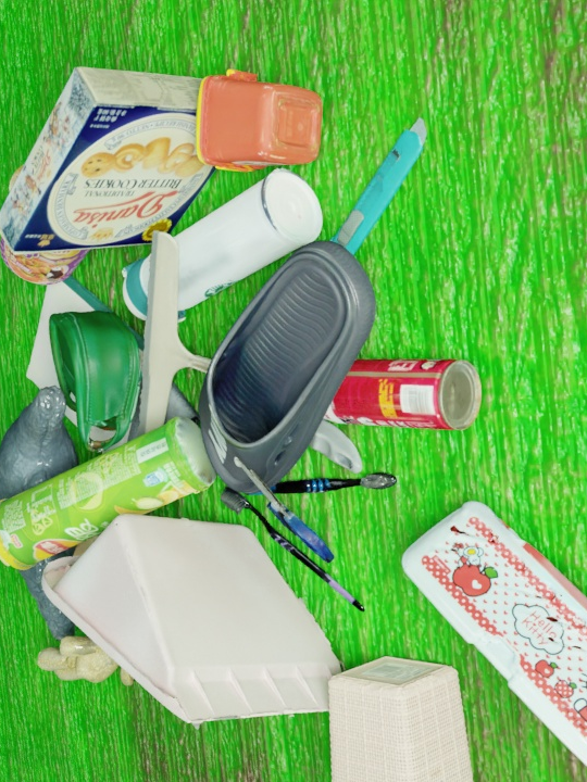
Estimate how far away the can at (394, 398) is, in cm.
78.3
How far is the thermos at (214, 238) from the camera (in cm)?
90.7
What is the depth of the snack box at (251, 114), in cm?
83.0
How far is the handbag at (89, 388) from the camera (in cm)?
98.5
